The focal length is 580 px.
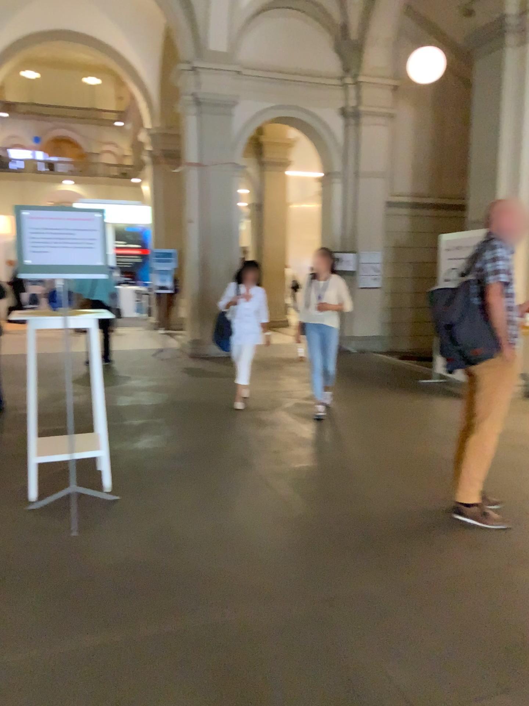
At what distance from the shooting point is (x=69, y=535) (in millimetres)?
3227

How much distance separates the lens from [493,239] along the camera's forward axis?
11.1 ft

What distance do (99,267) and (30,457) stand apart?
4.17ft

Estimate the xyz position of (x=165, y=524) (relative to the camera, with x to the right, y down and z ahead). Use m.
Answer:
(-0.58, 1.00, 3.37)

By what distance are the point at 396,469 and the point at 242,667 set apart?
2.38m

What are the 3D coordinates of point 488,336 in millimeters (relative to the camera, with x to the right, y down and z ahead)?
(1224, -80, 3217)

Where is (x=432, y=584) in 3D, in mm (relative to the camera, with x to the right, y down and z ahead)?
(783, 1096, 2738)

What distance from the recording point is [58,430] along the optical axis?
4.51 meters

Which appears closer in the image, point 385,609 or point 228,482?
point 385,609

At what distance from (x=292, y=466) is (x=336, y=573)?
1.55m

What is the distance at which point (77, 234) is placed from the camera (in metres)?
3.33

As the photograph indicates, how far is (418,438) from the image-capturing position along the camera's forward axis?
16.4 feet

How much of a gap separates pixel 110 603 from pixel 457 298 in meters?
2.31

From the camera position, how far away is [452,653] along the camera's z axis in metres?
2.25

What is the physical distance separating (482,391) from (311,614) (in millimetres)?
1626

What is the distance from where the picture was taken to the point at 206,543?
3129 millimetres

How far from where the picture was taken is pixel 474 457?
11.3 feet

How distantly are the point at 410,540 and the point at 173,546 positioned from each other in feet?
4.21

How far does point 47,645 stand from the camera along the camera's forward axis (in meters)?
2.29
